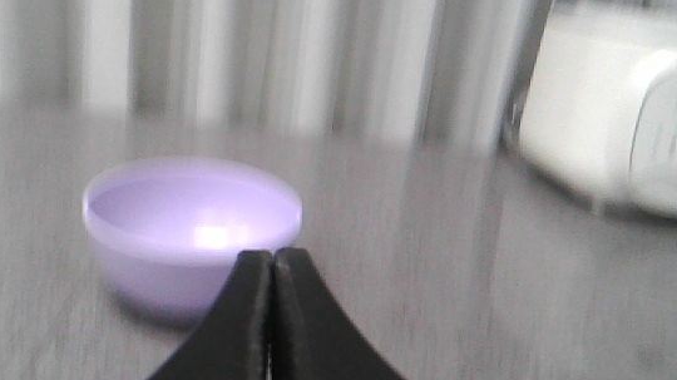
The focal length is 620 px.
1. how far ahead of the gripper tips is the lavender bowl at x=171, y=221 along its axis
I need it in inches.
The forward offset of the lavender bowl at x=171, y=221 from the gripper's fingertips along the gripper's pointing direction is 11.4 in.
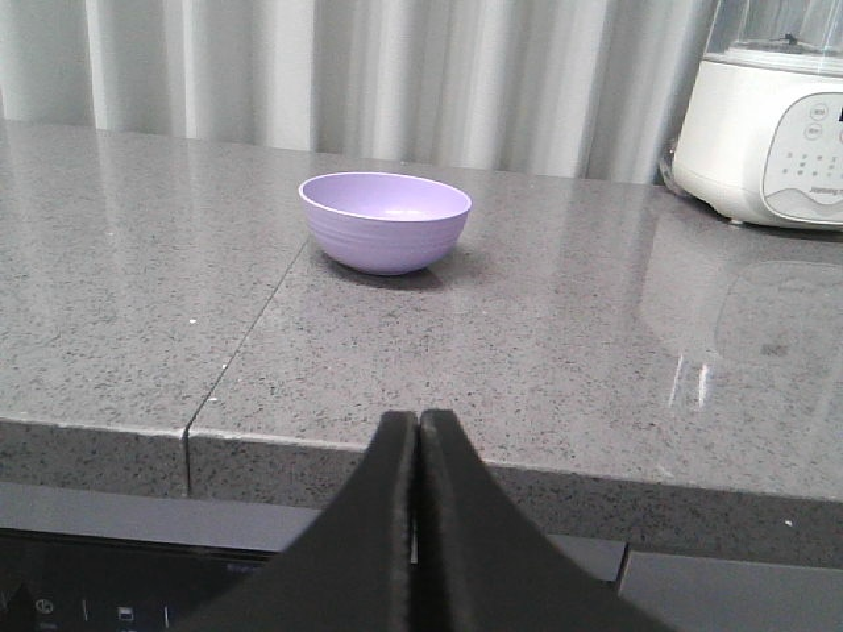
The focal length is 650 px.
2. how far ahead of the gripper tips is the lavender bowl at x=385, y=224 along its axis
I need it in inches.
The forward offset of the lavender bowl at x=385, y=224 from the gripper's fingertips along the gripper's pointing direction is 13.4 in.
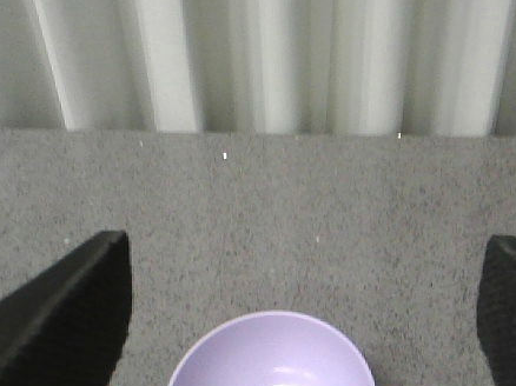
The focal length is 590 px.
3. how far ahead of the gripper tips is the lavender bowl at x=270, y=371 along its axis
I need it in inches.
The forward offset of the lavender bowl at x=270, y=371 from the gripper's fingertips along the gripper's pointing direction is 9.4 in.
